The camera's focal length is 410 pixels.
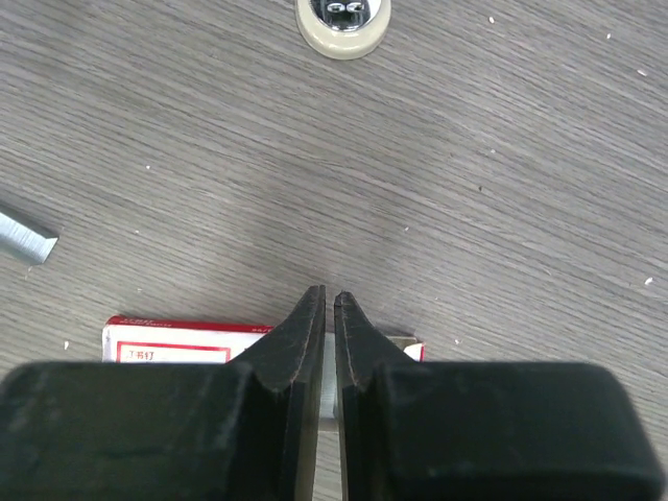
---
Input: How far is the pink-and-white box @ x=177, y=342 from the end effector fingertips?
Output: 6.0 centimeters
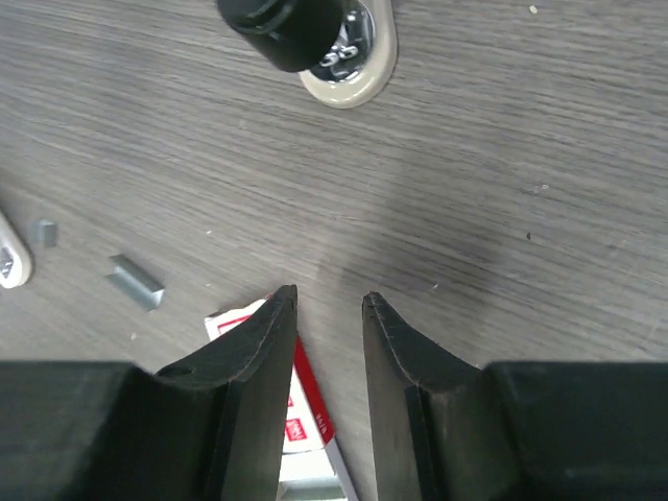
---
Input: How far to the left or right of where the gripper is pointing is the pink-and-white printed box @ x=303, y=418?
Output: 1.1 centimeters left
